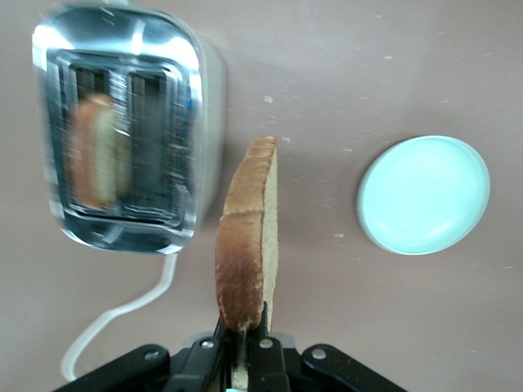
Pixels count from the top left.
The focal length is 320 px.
Query: The bread @ (99, 150): how wide (centimetres)? Tell me briefly.
Result: The real width of the bread @ (99, 150) is roughly 6.4cm.
Query: teleop here, will the blue plate @ (423, 193) fit between the pads at 42cm open? Reply YES or NO.
Result: YES.
Query: Let me know the length of the bread @ (99, 150). Use centimetres. Tell me briefly.
Result: Lengthwise, the bread @ (99, 150) comes in at around 11.1cm.
Query: Depth of the blue plate @ (423, 193) from the viewer (centimetres)? Tell me briefly.
Result: The blue plate @ (423, 193) has a depth from the camera of 51.0cm.
